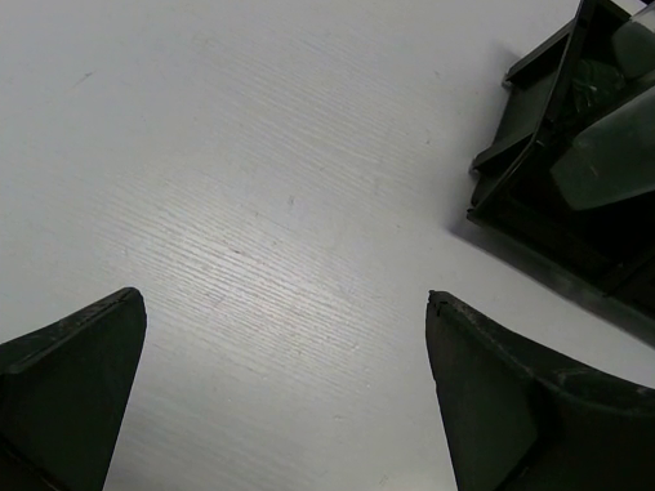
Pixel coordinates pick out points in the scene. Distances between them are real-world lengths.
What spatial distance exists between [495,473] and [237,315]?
0.776ft

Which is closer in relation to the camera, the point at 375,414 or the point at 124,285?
the point at 124,285

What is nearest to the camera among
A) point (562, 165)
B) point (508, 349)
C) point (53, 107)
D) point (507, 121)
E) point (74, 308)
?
point (508, 349)

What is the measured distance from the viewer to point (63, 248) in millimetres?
293

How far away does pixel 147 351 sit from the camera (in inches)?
11.63

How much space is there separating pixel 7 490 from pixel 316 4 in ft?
1.258

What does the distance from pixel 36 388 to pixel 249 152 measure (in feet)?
0.889

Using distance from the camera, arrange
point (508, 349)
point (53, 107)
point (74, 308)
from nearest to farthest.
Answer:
point (508, 349), point (74, 308), point (53, 107)

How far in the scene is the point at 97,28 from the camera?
12.91 inches

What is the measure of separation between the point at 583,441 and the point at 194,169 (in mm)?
297

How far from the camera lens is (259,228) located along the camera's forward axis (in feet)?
1.096

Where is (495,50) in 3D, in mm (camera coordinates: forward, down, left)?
(431, -164, -141)

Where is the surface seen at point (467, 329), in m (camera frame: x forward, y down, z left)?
(0.113, 0.018, -0.031)

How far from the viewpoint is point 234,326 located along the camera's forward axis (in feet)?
1.033

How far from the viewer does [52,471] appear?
93 mm

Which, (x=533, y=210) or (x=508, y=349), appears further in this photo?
(x=533, y=210)

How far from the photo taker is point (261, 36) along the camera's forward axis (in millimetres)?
365

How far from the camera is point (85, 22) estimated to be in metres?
0.326

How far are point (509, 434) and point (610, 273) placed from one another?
0.321 m

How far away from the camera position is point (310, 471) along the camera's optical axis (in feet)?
1.017

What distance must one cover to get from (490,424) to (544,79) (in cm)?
34.5

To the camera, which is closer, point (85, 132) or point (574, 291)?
point (85, 132)

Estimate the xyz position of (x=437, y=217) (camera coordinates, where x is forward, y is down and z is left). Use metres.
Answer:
(0.378, -0.021, -0.081)
